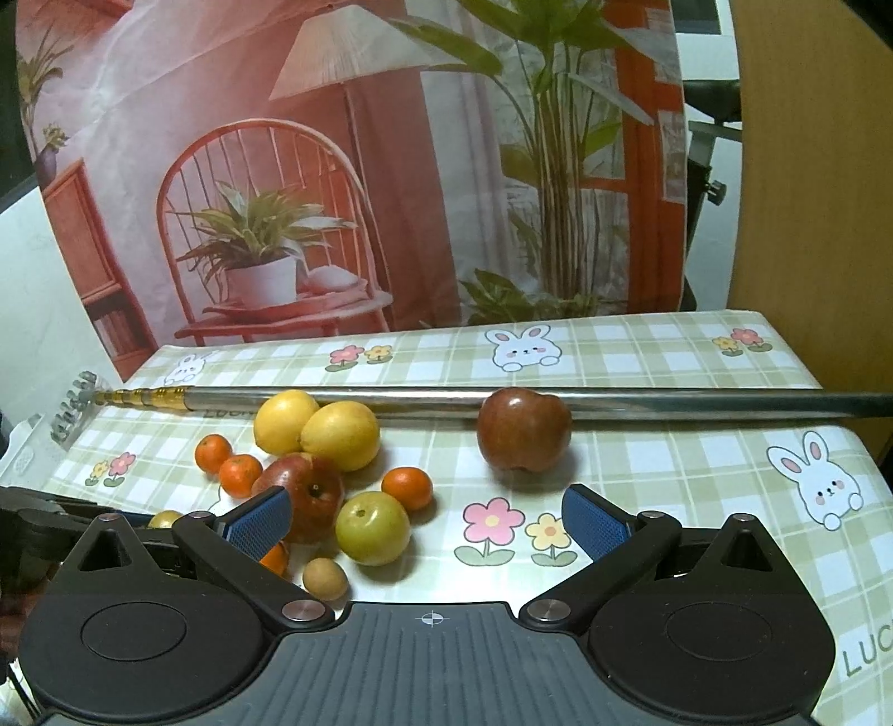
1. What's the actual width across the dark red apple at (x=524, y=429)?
About 6.4 cm
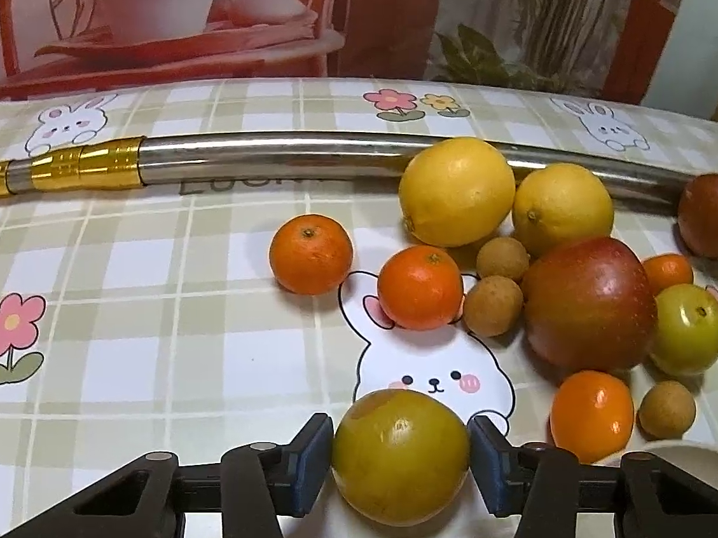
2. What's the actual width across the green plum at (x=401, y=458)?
About 4.2 cm
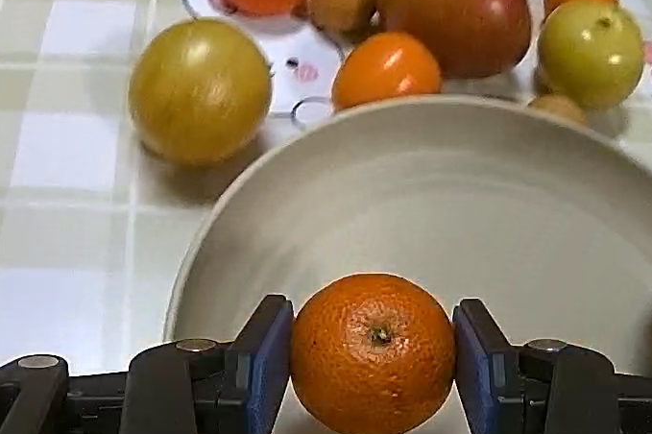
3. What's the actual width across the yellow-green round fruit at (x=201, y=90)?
About 4.4 cm
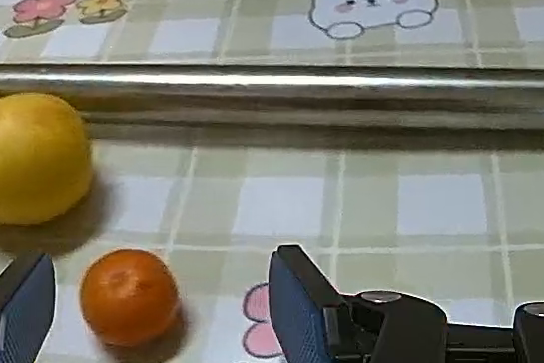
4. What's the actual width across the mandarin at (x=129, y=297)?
About 3.5 cm
